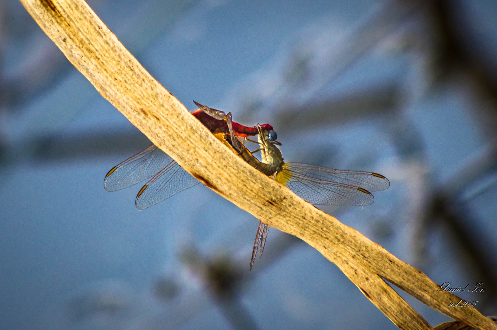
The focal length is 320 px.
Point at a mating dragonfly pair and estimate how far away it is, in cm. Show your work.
Pixel: (270, 166)
Opposite edges: (115, 166), (387, 182)
Apparent span = sqrt((387 - 115)^2 + (182 - 166)^2) = 272 px
Physical span ≈ 7.3 cm
Distance from the camera = focal length * physical span / apparent span = 320 * 7.3 / 272 = 8.6 cm
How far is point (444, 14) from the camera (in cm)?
8.7
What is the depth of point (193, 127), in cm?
5.8
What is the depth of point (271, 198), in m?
0.066
